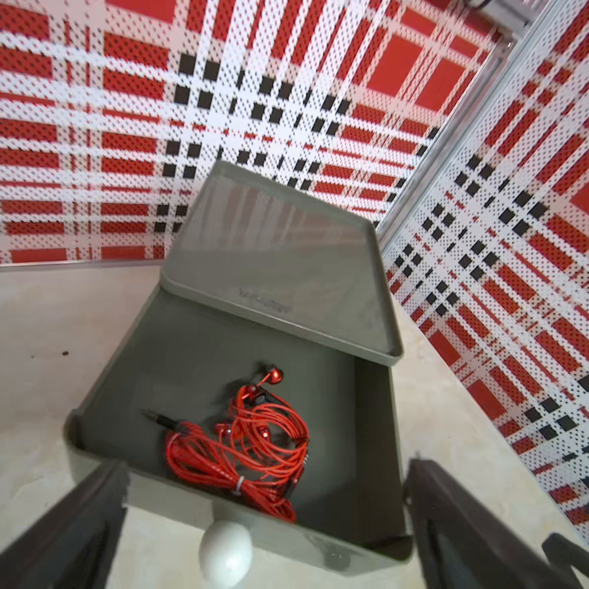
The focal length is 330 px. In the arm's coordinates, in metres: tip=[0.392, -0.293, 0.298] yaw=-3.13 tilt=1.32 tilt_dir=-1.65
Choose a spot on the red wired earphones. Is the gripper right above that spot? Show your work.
Red wired earphones: at (249, 439)
Spot straight below the gripper: below the picture
Gap right in the picture ≈ 0.032 m
Gap up in the picture ≈ 0.069 m
Picture right, in the arm's axes = (cos(yaw), sin(yaw)) = (cos(-3.13), sin(-3.13)) = (-1.000, -0.012)
Picture up, in the arm's axes = (-sin(yaw), cos(yaw)) = (0.012, -1.000)
Move = gap right × picture right + gap up × picture up = 0.032 × (-1.000, -0.012) + 0.069 × (0.012, -1.000) = (-0.031, -0.069) m
Target = tip + move = (0.392, -0.293) + (-0.031, -0.069) = (0.361, -0.362) m
Distance to move = √((-0.031)² + (-0.069)²) = 0.076 m
Lined up (within 0.02 m)? 0.076 ≥ 0.02, so no
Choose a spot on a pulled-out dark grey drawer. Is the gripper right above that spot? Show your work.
Pulled-out dark grey drawer: at (375, 433)
Spot straight below the gripper: below the picture
Gap right in the picture ≈ 0.125 m
Gap up in the picture ≈ 0.080 m
Picture right, in the arm's axes = (cos(yaw), sin(yaw)) = (cos(-3.13), sin(-3.13)) = (-1.000, -0.012)
Picture up, in the arm's axes = (-sin(yaw), cos(yaw)) = (0.012, -1.000)
Move = gap right × picture right + gap up × picture up = 0.125 × (-1.000, -0.012) + 0.080 × (0.012, -1.000) = (-0.124, -0.082) m
Target = tip + move = (0.392, -0.293) + (-0.124, -0.082) = (0.268, -0.375) m
Distance to move = √((-0.124)² + (-0.082)²) = 0.149 m
Lined up (within 0.02 m)? 0.149 ≥ 0.02, so no
